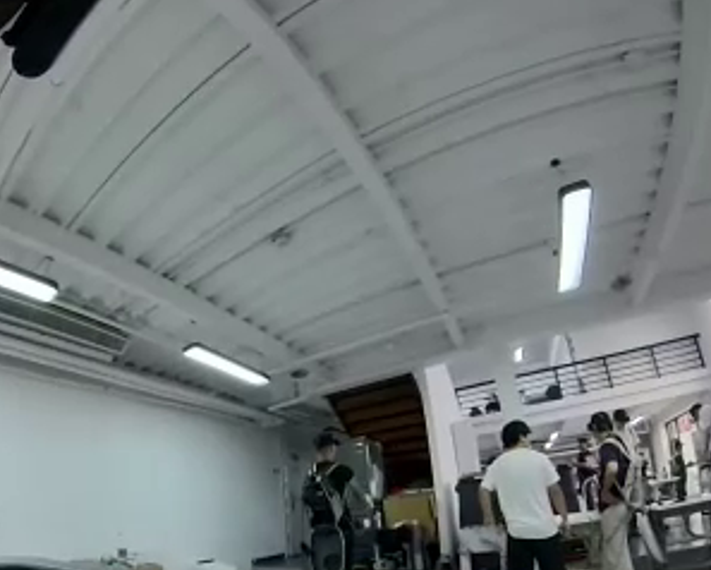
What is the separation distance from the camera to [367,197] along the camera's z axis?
94.43 inches

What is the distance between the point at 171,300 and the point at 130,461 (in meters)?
1.989

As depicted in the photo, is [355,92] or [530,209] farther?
[530,209]

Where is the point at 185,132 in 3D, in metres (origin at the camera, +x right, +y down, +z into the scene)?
(-0.782, -0.804, 1.745)

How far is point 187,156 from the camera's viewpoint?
1.857 meters

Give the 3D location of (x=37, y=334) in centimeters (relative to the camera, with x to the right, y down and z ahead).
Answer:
(-255.7, 20.4, 227.9)

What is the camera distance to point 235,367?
3282 mm

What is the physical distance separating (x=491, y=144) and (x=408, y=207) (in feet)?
2.054

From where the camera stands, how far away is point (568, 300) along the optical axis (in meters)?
3.832

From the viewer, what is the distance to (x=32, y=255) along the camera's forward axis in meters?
1.943

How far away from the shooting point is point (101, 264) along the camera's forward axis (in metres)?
2.069

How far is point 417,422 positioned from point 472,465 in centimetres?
105.7

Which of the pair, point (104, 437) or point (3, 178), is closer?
point (3, 178)

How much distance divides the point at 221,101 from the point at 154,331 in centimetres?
218.1

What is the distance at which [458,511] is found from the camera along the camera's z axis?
3693mm

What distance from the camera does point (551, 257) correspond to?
10.472 feet

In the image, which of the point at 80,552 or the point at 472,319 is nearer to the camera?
the point at 80,552

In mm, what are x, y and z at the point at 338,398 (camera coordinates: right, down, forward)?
(-190, 1522, 4858)

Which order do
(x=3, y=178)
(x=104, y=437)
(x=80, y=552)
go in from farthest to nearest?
(x=104, y=437), (x=80, y=552), (x=3, y=178)

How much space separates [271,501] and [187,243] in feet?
13.763

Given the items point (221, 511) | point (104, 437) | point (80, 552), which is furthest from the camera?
point (221, 511)

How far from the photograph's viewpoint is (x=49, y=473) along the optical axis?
215.3 centimetres

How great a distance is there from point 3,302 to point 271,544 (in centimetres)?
466.7
